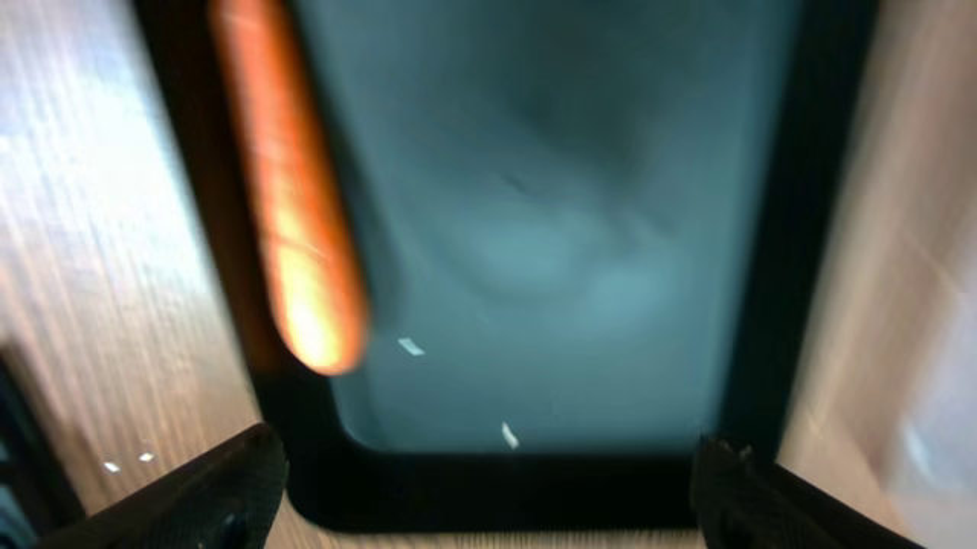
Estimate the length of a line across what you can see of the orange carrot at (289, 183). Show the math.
Physical size ≈ 3.0 cm
Edges: (250, 193), (332, 174)
Size in pixels = √((332 − 250)² + (193 − 174)²) = 84 px
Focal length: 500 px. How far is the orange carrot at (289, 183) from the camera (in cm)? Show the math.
Depth = focal length × physical size ÷ size in pixels = 500 × 3.0 ÷ 84 = 17.9 cm
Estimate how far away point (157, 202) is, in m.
0.183
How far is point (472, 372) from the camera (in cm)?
20.9
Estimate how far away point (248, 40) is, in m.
0.150
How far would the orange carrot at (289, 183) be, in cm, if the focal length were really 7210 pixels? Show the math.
Depth = focal length × physical size ÷ size in pixels = 7210 × 3.0 ÷ 84 = 257.5 cm
